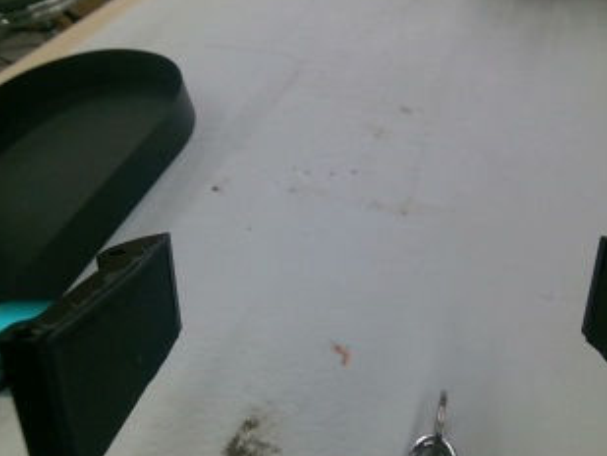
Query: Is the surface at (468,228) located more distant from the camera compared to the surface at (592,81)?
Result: No
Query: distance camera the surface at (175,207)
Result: 26.9 cm
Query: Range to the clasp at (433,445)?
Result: 16.3 cm
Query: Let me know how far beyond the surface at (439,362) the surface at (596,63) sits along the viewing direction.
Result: 12.8 cm
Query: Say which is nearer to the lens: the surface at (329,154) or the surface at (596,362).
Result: The surface at (596,362)
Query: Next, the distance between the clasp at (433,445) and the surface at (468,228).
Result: 11.4 cm
